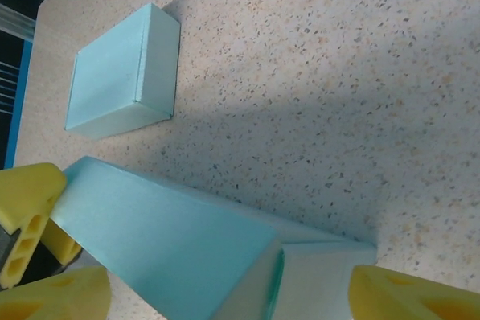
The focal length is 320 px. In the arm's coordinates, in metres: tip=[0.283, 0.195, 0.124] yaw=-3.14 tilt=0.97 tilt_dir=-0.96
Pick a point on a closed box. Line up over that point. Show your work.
Closed box: pixel (118, 69)
Going straight down, the gripper lands at: (228, 281)
Offset right in the image ≈ -0.190 m
Offset up in the image ≈ 0.185 m
Image right, in the arm's axes = (cos(yaw), sin(yaw)) = (cos(-3.14), sin(-3.14)) = (-1.000, -0.002)
Image up, in the arm's axes = (-sin(yaw), cos(yaw)) = (0.002, -1.000)
Move = offset right · image right + offset up · image up = -0.190 · (-1.000, -0.002) + 0.185 · (0.002, -1.000) = (0.190, -0.185) m
New position = tip + move = (0.283, 0.195) + (0.190, -0.185) = (0.473, 0.010) m
Length of the move = √(0.190² + (-0.185)²) = 0.265 m
Already lined up (within 0.02 m)? 0.265 ≥ 0.02, so no
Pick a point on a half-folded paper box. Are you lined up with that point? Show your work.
Half-folded paper box: pixel (174, 250)
Going straight down, the gripper lands at: (228, 281)
Offset right in the image ≈ -0.024 m
Offset up in the image ≈ 0.010 m
Image right, in the arm's axes = (cos(yaw), sin(yaw)) = (cos(-3.14), sin(-3.14)) = (-1.000, -0.002)
Image up, in the arm's axes = (-sin(yaw), cos(yaw)) = (0.002, -1.000)
Move = offset right · image right + offset up · image up = -0.024 · (-1.000, -0.002) + 0.010 · (0.002, -1.000) = (0.024, -0.010) m
New position = tip + move = (0.283, 0.195) + (0.024, -0.010) = (0.307, 0.185) m
Length of the move = √(0.024² + (-0.010)²) = 0.026 m
Lined up (within 0.02 m)? 0.026 ≥ 0.02, so no
